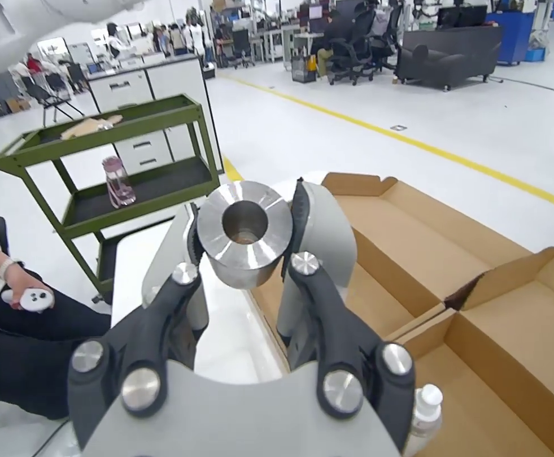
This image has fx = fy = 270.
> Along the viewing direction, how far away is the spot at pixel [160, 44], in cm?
Approx. 410.9 cm.
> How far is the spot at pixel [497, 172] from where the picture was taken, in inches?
Approx. 69.5 in.
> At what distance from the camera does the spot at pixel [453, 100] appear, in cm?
Approx. 285.0 cm.
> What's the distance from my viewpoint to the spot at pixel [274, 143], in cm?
Approx. 250.9 cm.
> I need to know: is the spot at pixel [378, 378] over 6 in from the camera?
No.
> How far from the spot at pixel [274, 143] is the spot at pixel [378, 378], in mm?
Approx. 2580 mm.
